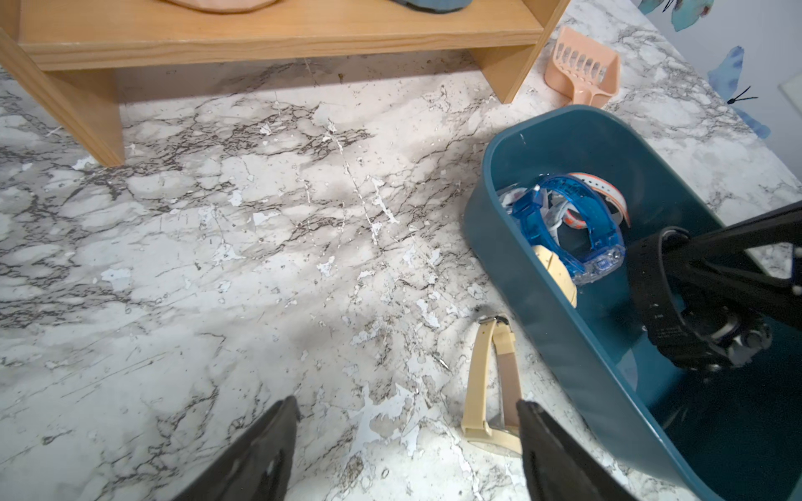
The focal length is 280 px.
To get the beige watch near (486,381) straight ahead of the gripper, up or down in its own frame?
Move down.

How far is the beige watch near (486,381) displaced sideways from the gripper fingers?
Best guess: 4.9 cm to the right.

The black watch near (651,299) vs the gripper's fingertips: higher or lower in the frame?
The black watch near (651,299) is higher in the frame.

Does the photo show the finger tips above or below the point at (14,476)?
The finger tips appear above the point at (14,476) in the photo.

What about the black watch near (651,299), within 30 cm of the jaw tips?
yes

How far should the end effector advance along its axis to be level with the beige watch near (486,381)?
Approx. 5.7 cm.

